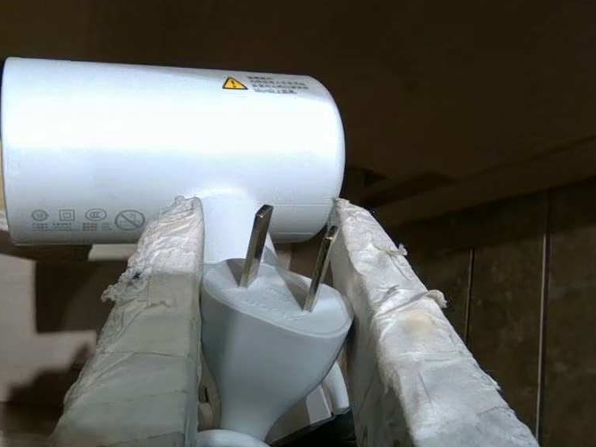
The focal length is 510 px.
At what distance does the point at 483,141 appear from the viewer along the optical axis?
40.0 centimetres

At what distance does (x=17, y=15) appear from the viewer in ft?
0.960

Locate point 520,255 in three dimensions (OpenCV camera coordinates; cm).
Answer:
(19.9, 2.9, 49.1)

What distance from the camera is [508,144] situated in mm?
402

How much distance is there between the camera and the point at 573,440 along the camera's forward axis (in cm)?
41.0

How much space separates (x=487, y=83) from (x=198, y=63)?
178 millimetres

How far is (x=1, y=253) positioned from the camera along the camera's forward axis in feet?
1.633

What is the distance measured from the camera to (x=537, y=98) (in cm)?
33.2

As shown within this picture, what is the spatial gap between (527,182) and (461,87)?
0.179 m

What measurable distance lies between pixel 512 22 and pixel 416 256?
0.383 meters

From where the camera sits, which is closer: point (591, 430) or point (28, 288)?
point (591, 430)

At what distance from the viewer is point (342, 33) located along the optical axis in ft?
0.939

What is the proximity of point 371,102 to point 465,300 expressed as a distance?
266mm

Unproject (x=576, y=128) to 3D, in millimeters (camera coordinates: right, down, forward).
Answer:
(183, -63, 366)

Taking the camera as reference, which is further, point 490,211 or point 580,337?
point 490,211

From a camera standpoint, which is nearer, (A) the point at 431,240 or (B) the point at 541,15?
(B) the point at 541,15

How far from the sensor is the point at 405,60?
0.305 m

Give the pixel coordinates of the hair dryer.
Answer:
[171, 150]
